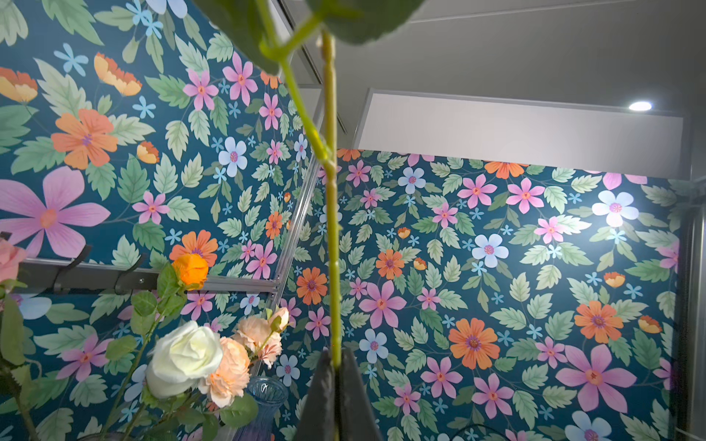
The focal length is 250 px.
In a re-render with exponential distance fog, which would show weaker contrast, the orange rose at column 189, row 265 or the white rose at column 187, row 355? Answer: The orange rose
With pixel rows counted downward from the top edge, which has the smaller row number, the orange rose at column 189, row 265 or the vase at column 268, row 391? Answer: The orange rose
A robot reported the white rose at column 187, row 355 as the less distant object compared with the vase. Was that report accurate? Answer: Yes
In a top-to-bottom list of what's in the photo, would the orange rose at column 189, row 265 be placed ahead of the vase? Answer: Yes
